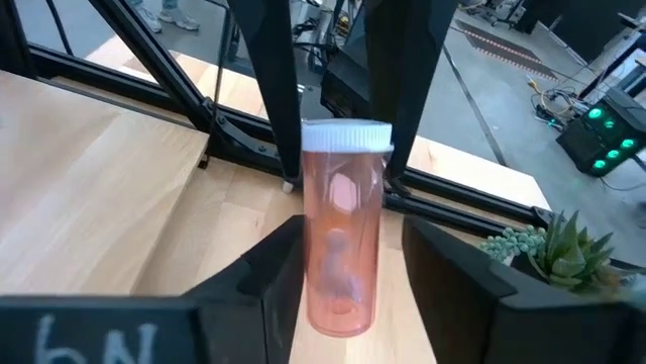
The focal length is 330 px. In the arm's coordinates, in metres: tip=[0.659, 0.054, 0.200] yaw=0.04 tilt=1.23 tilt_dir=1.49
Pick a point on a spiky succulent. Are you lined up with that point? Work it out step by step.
Spiky succulent: at (570, 258)
Going straight down, the gripper lands at: (354, 235)
Offset right in the picture ≈ 0.282 m
Offset up in the picture ≈ 0.120 m, ignoring height (the point only appears below the landing spot because of the viewpoint)
Picture right, in the arm's axes = (cos(yaw), sin(yaw)) = (cos(0.04), sin(0.04)) = (0.999, 0.040)
Picture up, in the arm's axes = (-sin(yaw), cos(yaw)) = (-0.040, 0.999)
Move = offset right · picture right + offset up · picture up = 0.282 · (0.999, 0.040) + 0.120 · (-0.040, 0.999) = (0.277, 0.131) m
New position = tip + move = (0.659, 0.054) + (0.277, 0.131) = (0.936, 0.185) m
Distance to move = √(0.277² + 0.131²) = 0.306 m
Lined up (within 0.02 m)? 0.306 ≥ 0.02, so no
